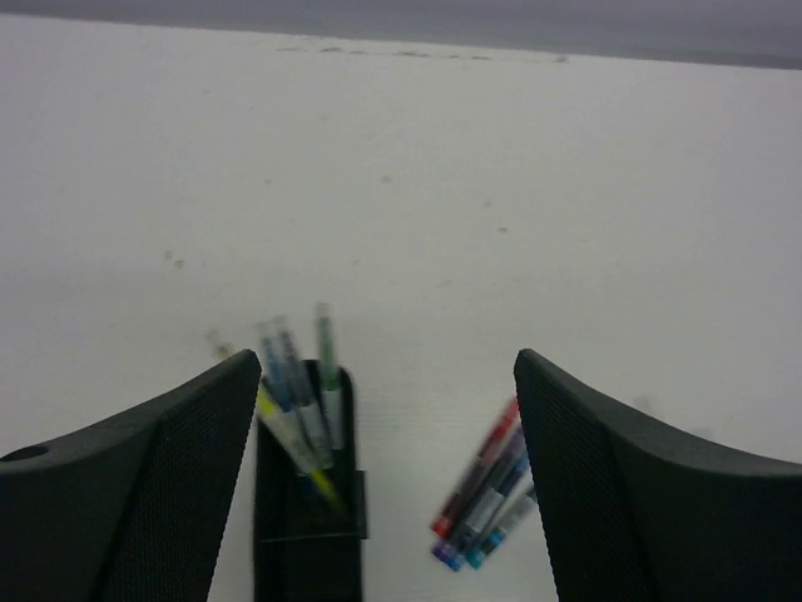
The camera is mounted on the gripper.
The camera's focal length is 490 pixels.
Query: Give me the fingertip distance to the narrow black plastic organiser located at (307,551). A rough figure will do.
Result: Around 22 centimetres, I'd say.
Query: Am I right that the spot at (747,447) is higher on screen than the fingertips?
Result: No.
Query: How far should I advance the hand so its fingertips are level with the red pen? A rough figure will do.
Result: That'd be 7 centimetres.
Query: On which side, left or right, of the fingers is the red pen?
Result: right
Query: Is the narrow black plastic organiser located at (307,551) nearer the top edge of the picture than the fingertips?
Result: No.
